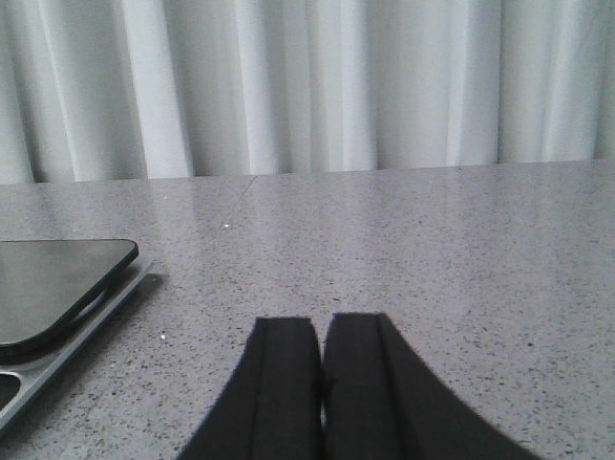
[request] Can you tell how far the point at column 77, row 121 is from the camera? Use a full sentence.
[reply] The point at column 77, row 121 has a depth from the camera of 71.3 cm.
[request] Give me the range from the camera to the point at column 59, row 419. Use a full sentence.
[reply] The distance between the lens and the point at column 59, row 419 is 26.9 cm.
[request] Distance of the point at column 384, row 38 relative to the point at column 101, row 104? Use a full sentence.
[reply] The distance of the point at column 101, row 104 from the point at column 384, row 38 is about 40.3 cm.
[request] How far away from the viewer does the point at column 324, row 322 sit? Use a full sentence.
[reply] As far as I can tell, the point at column 324, row 322 is 34.0 cm from the camera.
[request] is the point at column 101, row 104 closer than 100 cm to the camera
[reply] Yes
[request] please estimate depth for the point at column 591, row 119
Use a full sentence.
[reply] The distance between the lens and the point at column 591, row 119 is 66.5 cm.
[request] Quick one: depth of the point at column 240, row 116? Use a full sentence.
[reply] In this image, the depth of the point at column 240, row 116 is roughly 72.6 cm.
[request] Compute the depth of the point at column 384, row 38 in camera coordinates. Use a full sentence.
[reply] The image puts the point at column 384, row 38 at a depth of 67.5 cm.
